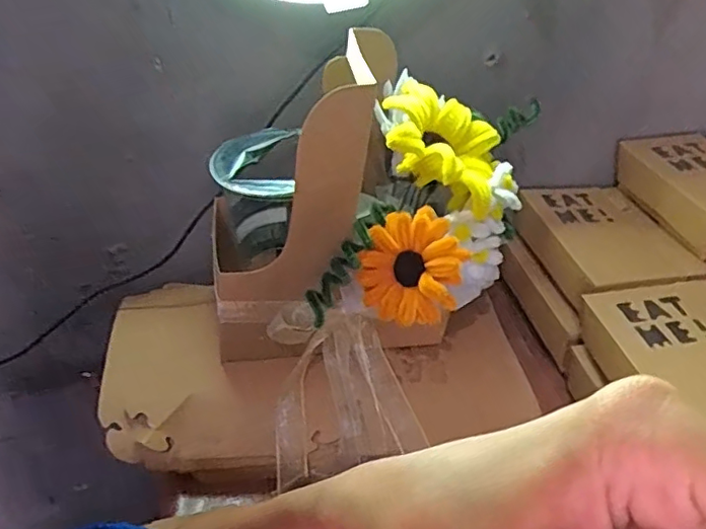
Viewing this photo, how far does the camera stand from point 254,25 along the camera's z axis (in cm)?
45.6

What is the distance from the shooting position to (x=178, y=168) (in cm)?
52.4

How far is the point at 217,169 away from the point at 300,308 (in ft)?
0.370

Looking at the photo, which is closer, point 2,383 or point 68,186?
point 68,186

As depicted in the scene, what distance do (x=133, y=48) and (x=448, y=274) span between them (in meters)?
0.300

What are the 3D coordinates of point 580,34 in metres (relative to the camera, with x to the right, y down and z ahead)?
(0.207, -0.209, 0.537)

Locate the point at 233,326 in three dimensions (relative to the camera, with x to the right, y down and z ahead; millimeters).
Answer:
(-88, 46, 435)

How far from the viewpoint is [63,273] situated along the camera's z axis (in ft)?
1.740

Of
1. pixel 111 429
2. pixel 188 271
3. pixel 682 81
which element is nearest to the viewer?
pixel 111 429

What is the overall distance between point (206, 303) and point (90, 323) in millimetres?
144

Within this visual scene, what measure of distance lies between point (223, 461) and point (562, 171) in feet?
1.475

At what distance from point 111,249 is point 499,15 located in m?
0.396

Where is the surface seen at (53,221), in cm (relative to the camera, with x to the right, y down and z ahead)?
(-25.9, -3.7, 51.0)

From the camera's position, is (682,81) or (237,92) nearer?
(237,92)

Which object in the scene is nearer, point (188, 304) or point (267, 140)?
point (267, 140)

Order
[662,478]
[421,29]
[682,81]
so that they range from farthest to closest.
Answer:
[682,81] > [421,29] > [662,478]

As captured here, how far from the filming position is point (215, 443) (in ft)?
1.401

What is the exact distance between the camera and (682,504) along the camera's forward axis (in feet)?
0.387

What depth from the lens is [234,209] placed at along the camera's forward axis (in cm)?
45.0

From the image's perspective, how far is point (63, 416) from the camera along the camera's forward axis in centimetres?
63.7

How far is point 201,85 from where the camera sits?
0.505 m

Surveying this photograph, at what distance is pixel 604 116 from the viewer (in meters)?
0.597

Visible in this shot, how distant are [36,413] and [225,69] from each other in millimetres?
418
